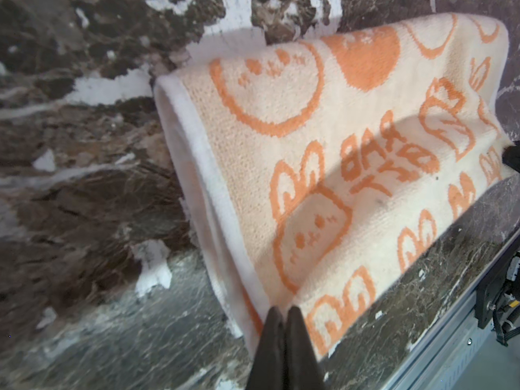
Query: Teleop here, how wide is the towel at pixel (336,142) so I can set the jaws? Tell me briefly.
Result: Just about 4.5 inches.
